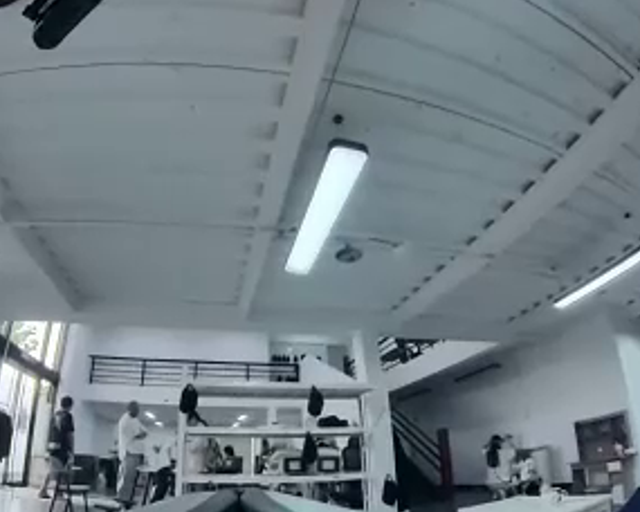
Of point <490, 245> and point <290, 131>, the camera is farther from point <490, 245>.
Seen from the camera, point <425, 48> lies at a depth of 5.4 feet.
From the look of it, point <171, 180> is 7.0 feet from the camera.
Relative to the camera, point <263, 160> sits at a depth of 7.1 feet.
The distance separating point <7, 88> and point <315, 272> is roughly 9.3 feet.
The z-distance from the camera to point <315, 272> is 11.1 feet.
Relative to the camera, point <7, 88> sits at a depth of 4.3 feet.
